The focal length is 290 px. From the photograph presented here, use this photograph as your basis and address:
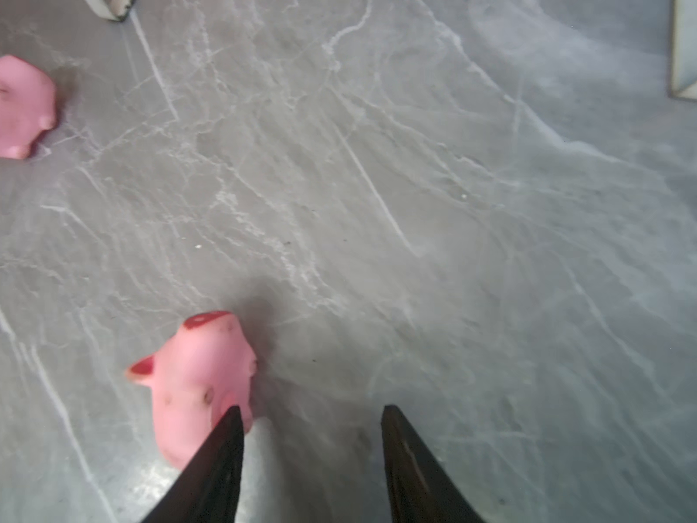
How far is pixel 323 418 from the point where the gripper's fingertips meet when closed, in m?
0.016

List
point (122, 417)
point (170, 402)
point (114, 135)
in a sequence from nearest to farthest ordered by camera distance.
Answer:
1. point (170, 402)
2. point (122, 417)
3. point (114, 135)

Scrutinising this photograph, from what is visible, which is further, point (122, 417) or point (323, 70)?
point (323, 70)

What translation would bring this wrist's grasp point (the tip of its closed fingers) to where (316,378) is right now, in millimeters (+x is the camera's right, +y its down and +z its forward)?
(1, -6, 17)

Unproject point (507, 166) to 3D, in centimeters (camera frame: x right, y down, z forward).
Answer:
(6.5, -3.8, 13.2)

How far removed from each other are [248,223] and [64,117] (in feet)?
0.395

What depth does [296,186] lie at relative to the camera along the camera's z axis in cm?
12.9

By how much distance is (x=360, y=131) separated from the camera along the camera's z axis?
13.5 centimetres

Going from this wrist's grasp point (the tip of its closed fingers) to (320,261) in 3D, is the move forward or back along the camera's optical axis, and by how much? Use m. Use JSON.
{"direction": "forward", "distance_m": 0.027}

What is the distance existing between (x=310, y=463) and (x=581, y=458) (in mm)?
90

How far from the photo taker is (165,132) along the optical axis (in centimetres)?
13.4

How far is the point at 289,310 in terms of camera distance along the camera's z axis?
117 mm

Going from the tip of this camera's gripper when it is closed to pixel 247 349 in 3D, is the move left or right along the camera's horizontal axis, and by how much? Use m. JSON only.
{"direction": "left", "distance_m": 0.024}

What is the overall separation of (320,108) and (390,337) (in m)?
0.102

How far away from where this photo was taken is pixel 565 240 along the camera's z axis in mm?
125

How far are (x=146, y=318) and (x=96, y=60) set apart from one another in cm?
14.1

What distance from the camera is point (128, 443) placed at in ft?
0.344

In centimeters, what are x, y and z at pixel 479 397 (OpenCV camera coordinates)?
(4.5, 4.5, 11.2)

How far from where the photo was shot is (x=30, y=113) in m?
0.120

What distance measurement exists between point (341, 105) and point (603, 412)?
5.86 inches

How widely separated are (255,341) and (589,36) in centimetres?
19.6

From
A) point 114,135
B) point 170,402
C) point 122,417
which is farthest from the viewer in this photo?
point 114,135

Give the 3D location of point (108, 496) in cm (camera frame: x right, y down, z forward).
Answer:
(-8.9, 8.2, 10.1)

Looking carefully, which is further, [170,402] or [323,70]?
[323,70]

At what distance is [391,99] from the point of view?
13.9 cm

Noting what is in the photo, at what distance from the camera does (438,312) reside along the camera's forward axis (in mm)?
118

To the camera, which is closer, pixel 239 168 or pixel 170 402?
pixel 170 402
